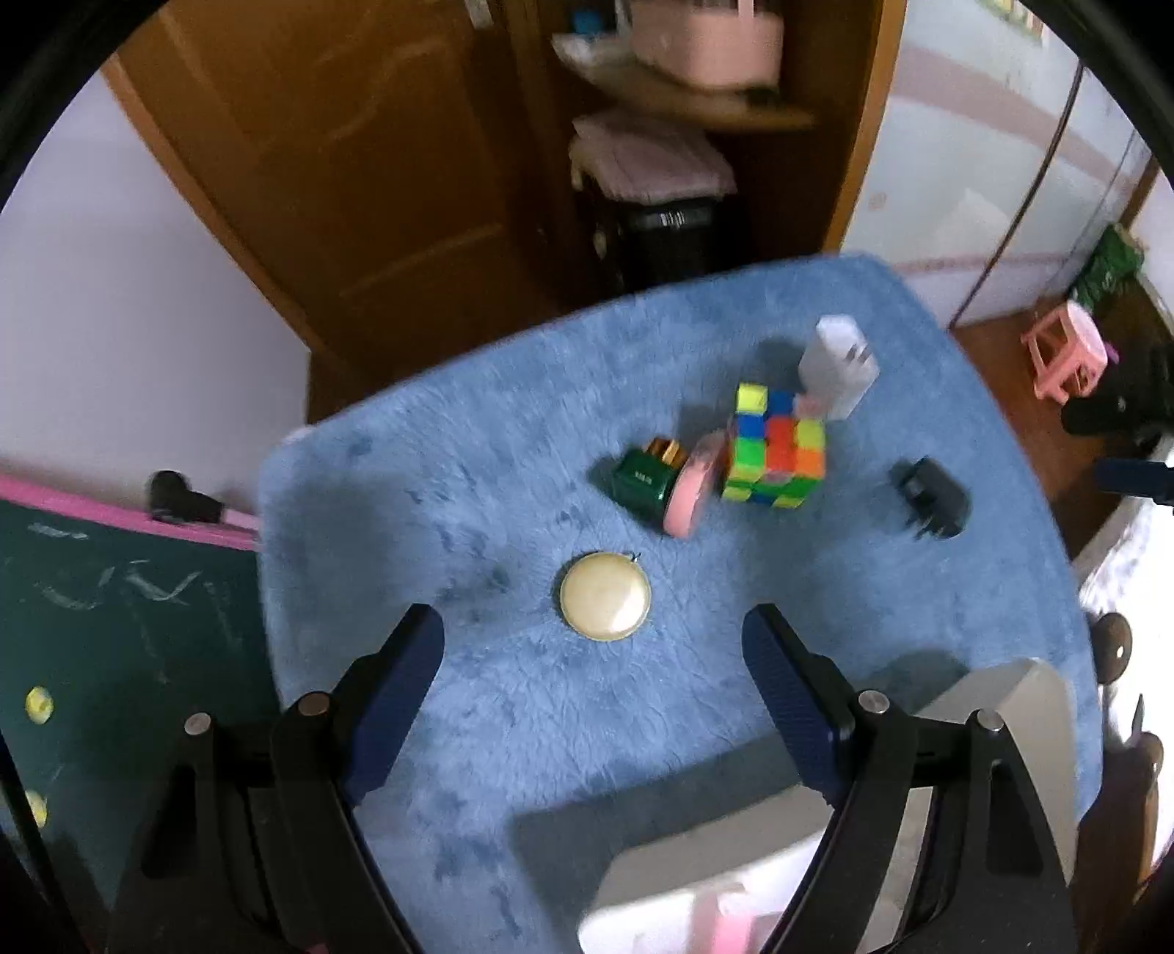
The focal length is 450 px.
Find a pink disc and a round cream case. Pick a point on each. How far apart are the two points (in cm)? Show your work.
Pink disc: pixel (694, 485), depth ≈ 23.8 cm
Round cream case: pixel (606, 599), depth ≈ 25.0 cm
Offset in the image plane ≈ 7.9 cm
Depth offset = 25.0 - 23.8 = 1.2 cm
Straight-line distance = sqrt(offset in the image plane^2 + depth offset^2) = sqrt(7.9^2 + 1.2^2) = 8.0 cm
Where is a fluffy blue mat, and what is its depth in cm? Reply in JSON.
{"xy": [441, 478], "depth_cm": 30.4}
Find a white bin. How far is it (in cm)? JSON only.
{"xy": [734, 867], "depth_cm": 13.8}
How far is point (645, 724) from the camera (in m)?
0.24
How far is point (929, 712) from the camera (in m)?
0.20
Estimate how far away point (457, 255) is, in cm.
109.2
